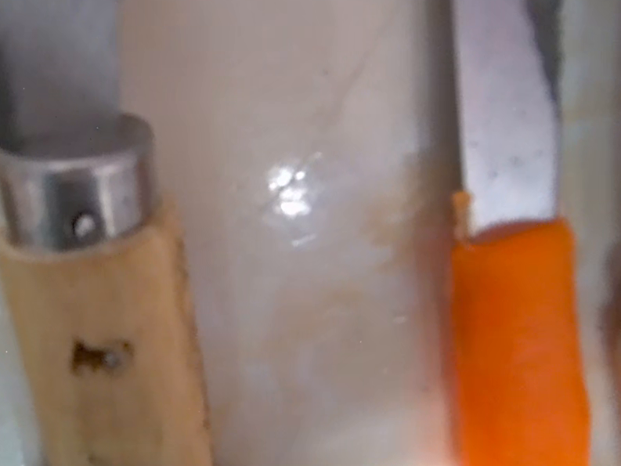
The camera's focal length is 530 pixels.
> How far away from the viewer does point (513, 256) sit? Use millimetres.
81
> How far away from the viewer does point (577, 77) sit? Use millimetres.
80
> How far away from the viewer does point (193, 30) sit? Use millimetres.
59
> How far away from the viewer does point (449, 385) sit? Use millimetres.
99
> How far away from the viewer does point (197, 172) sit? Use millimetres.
67
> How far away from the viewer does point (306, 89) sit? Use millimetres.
68
